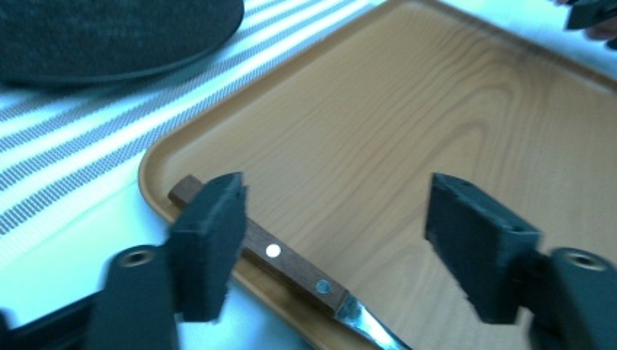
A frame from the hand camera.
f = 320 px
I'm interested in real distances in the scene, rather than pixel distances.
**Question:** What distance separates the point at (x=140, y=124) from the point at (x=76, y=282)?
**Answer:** about 98 mm

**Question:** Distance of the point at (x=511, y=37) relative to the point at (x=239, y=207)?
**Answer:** about 383 mm

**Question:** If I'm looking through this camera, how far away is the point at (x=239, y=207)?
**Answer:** about 90 mm

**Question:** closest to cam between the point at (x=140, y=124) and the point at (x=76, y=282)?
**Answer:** the point at (x=76, y=282)

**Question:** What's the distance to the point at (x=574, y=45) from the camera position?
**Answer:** about 377 mm

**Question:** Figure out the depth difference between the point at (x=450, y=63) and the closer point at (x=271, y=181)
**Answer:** about 117 mm

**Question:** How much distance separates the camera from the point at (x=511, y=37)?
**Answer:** about 341 mm

